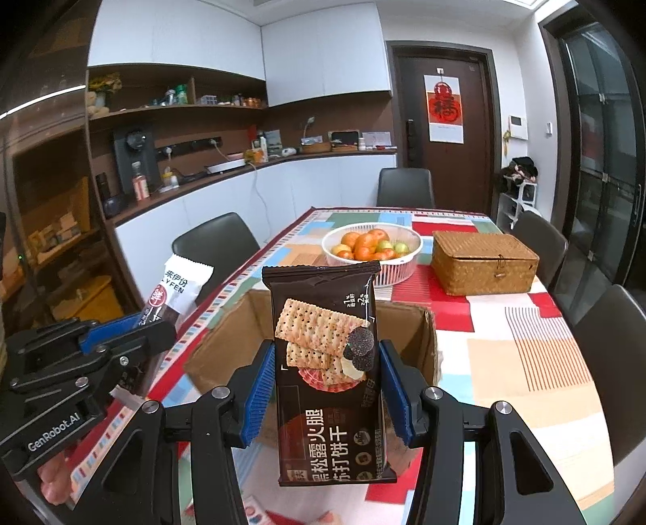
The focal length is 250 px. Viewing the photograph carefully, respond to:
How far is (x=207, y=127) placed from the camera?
57.58 inches

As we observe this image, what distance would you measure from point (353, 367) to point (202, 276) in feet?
0.336

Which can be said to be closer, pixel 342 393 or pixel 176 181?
pixel 342 393

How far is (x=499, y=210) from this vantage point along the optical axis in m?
1.824

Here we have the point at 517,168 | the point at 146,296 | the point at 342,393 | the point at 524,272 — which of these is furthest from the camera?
the point at 517,168

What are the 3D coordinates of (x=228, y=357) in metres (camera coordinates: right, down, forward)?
(-0.119, 0.095, 0.274)

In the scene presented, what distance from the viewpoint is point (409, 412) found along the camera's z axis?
0.221 ft

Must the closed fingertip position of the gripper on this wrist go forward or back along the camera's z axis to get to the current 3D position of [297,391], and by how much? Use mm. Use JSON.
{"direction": "back", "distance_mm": 27}

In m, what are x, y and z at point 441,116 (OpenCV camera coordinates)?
(1.038, -1.462, 1.734)

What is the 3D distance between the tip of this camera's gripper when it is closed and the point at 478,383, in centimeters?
31.3

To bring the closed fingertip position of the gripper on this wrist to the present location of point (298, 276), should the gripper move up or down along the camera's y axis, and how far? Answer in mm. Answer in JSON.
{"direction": "up", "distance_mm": 38}

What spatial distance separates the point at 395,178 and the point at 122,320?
1710 mm

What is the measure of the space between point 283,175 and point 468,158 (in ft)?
5.548

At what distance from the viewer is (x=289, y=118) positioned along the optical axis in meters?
1.957

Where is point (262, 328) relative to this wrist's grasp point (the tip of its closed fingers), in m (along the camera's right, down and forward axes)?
(-0.094, 0.036, 0.217)

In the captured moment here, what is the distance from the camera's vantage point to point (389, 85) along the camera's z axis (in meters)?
1.373

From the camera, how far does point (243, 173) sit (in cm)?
139.5

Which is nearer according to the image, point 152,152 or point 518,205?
point 152,152

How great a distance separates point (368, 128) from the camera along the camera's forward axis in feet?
6.054

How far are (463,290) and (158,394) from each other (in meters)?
0.637

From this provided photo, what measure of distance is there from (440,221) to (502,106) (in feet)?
5.536

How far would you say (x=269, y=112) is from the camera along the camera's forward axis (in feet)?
6.399

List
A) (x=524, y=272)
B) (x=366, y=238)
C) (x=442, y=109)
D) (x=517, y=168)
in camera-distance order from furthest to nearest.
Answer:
1. (x=442, y=109)
2. (x=517, y=168)
3. (x=366, y=238)
4. (x=524, y=272)

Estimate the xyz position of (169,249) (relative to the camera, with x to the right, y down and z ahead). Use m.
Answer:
(-0.702, -0.129, 0.947)

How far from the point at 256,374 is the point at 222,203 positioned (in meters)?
1.371

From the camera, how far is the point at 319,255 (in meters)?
0.736

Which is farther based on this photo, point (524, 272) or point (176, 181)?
point (176, 181)
